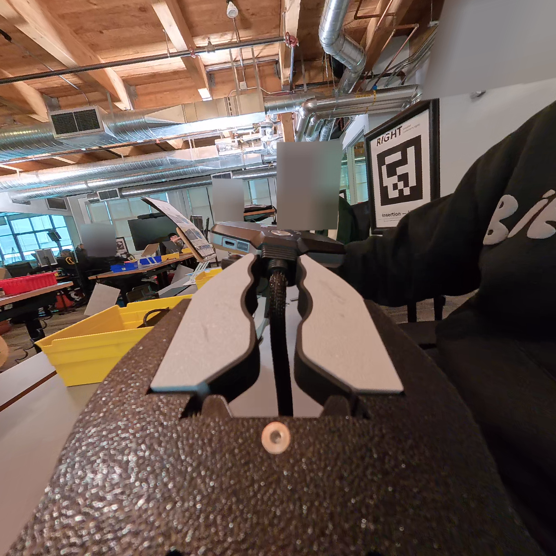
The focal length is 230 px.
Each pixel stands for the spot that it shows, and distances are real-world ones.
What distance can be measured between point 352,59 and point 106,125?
3280mm

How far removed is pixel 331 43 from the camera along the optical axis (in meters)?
2.307

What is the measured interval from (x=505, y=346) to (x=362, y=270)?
0.195m

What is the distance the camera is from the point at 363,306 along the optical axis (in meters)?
0.089

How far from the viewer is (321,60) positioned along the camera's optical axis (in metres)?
3.645

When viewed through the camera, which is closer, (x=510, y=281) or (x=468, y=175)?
(x=510, y=281)

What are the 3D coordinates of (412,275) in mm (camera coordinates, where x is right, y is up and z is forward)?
(214, 4, 371)

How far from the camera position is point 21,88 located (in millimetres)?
3214

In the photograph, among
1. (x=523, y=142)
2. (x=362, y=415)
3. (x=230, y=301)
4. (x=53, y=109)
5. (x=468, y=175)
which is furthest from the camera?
(x=53, y=109)

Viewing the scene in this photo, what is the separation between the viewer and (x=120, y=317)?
0.621m

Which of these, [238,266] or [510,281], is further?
[510,281]

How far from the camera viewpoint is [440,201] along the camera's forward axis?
14.19 inches

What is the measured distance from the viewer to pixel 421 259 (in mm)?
356

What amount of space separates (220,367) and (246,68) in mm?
4784

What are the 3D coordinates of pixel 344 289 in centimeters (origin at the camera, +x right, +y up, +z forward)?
(2.8, -0.5, 9.9)

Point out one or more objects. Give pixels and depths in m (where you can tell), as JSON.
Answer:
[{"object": "black braided cable", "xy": [278, 288]}, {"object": "switch", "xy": [264, 236], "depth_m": 0.147}]

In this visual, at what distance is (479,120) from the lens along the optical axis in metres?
2.492

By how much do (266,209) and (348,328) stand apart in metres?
3.034
